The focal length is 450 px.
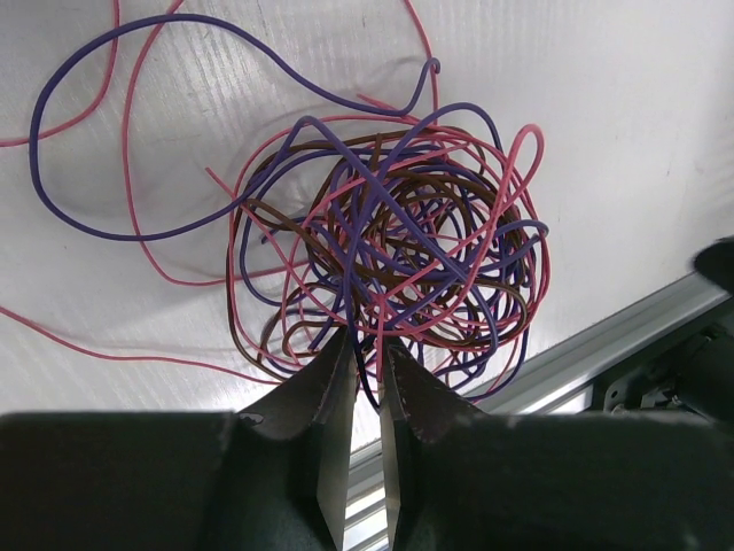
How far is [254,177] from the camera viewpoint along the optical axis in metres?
0.153

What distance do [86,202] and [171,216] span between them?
24mm

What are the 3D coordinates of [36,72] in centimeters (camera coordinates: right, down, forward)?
(-8.4, -5.7, 12.0)

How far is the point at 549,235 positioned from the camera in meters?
0.227

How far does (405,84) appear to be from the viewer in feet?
0.530

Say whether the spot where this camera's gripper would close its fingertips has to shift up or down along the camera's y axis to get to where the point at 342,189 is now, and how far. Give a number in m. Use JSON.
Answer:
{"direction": "up", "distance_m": 0.049}

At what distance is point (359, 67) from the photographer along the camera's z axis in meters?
0.153

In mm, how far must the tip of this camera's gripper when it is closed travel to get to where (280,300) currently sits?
43

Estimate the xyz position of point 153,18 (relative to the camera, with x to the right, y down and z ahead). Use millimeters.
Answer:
(-56, -74, 125)

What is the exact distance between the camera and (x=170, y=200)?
0.147m

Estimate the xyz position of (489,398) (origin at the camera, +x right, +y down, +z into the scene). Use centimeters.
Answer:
(8.2, 6.8, 26.9)

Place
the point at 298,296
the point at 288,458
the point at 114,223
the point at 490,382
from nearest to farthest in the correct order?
the point at 288,458
the point at 114,223
the point at 298,296
the point at 490,382

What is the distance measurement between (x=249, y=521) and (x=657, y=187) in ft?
0.930

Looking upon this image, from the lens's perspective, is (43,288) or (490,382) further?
(490,382)

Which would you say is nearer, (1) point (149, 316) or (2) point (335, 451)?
(2) point (335, 451)

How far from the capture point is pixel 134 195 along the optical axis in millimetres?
142

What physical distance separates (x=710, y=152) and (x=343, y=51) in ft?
0.772

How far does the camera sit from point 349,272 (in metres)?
0.141

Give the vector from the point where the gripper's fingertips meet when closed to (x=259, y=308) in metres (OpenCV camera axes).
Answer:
(-0.036, -0.008, 0.028)

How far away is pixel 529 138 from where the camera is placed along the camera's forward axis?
194 millimetres

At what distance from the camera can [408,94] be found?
0.164 metres

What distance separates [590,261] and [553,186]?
0.063 meters

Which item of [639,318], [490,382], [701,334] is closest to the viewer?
[490,382]

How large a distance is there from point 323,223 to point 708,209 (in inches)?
10.39

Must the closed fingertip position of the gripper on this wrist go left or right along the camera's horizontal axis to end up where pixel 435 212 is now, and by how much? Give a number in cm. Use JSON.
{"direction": "right", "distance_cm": 3.4}

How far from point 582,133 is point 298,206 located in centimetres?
14.0

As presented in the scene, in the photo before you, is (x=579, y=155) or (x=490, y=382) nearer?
(x=579, y=155)
